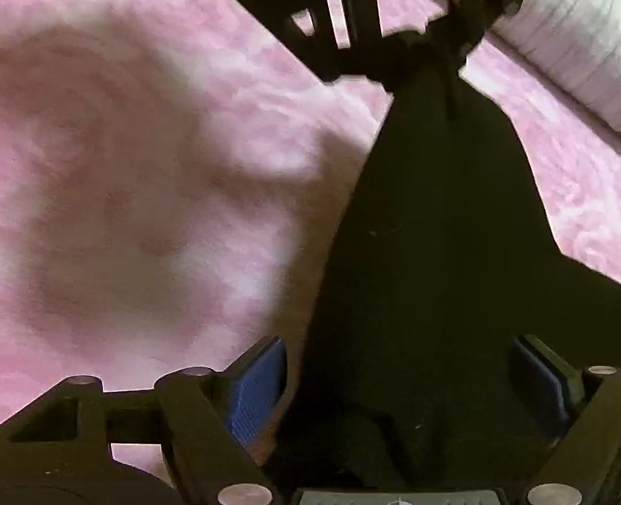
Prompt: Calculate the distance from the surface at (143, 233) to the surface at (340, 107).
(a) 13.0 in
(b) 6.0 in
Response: b

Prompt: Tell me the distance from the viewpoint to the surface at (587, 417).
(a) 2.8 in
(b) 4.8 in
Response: a

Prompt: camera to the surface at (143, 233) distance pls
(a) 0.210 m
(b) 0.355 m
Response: a

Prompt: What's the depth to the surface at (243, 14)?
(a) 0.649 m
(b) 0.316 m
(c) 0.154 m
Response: b

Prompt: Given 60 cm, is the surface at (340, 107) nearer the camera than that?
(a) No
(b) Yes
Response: b

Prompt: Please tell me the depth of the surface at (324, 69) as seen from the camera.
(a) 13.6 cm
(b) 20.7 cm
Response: b

